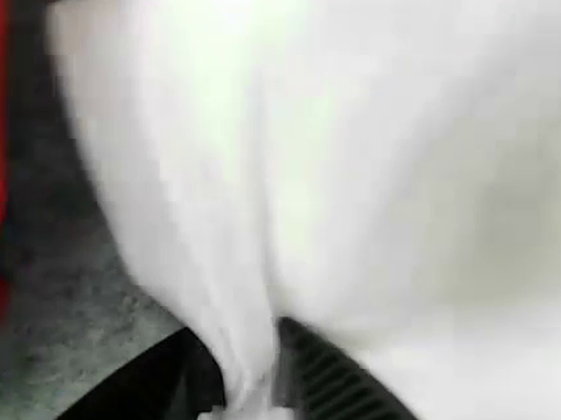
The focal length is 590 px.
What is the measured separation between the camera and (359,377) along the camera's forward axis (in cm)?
10.6

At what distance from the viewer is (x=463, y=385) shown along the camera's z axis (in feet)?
0.447

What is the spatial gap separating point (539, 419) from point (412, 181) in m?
0.067

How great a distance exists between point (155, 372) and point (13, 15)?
0.066 m

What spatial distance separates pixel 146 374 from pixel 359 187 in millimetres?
54

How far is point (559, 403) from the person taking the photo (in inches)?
5.44

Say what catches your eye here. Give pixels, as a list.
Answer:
- white shirt [435,127]

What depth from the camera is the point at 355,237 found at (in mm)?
121

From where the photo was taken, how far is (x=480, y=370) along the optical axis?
0.136m

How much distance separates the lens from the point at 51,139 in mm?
106

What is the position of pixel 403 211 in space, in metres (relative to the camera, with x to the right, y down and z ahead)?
(0.025, 0.000, 0.121)

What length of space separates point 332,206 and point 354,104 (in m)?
0.020

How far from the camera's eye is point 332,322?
0.128m

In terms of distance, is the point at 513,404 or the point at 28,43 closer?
the point at 28,43

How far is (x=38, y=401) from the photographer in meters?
0.123

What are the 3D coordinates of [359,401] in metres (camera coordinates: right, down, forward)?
(0.014, 0.033, 0.100)
